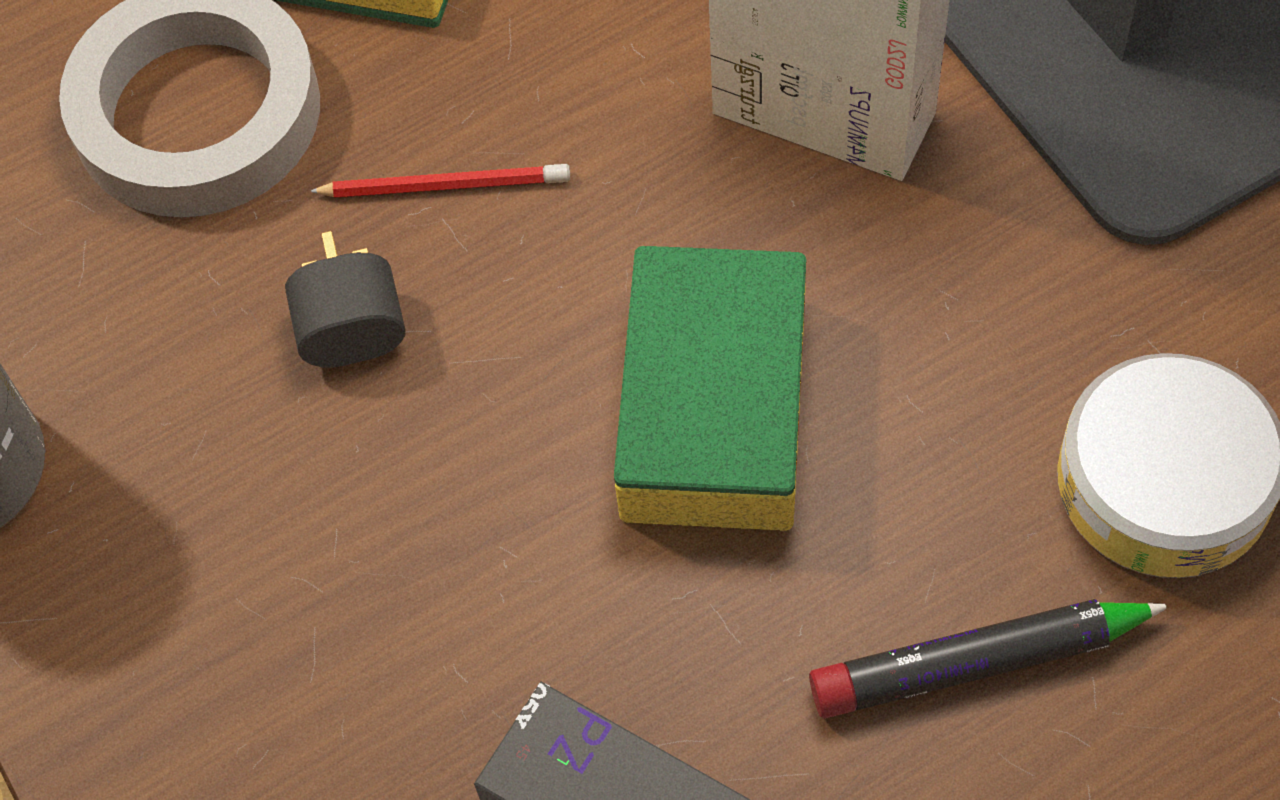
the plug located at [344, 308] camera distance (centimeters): 88.9
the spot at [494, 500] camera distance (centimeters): 88.3
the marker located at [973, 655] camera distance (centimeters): 82.3
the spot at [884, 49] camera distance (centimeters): 87.0
